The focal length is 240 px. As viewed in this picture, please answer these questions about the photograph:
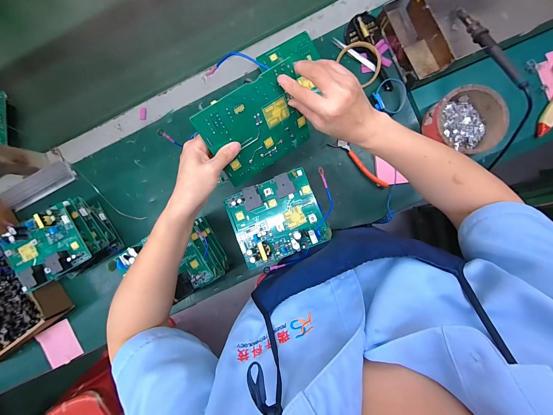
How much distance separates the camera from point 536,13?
0.450 meters

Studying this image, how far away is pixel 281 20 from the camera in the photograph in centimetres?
50.8

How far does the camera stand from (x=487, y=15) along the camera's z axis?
47.3 centimetres

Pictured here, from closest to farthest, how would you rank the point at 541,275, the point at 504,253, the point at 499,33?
the point at 541,275
the point at 504,253
the point at 499,33

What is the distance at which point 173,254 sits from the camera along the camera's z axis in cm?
30.1

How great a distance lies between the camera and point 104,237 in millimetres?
485

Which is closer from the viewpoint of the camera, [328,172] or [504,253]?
[504,253]

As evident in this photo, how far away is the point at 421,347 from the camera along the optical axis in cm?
16.5

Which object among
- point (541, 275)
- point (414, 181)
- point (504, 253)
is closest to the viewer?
point (541, 275)

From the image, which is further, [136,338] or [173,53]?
[173,53]

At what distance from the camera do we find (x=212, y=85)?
515 millimetres

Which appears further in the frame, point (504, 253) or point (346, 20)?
point (346, 20)

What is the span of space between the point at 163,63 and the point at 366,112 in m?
0.454

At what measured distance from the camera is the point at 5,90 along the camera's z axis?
53.3 centimetres

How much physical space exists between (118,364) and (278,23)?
0.634 meters

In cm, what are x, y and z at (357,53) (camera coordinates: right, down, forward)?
(16.5, -31.1, 49.3)

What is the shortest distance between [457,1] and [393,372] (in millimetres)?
660

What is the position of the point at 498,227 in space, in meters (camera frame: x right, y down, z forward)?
(0.231, 0.021, 0.254)

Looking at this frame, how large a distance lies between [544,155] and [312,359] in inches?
72.57

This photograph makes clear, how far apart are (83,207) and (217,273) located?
12.67 inches

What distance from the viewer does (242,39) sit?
0.514 metres

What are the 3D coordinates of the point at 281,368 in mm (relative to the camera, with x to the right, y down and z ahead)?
(4, 141, 214)

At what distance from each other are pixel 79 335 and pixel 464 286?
719 millimetres
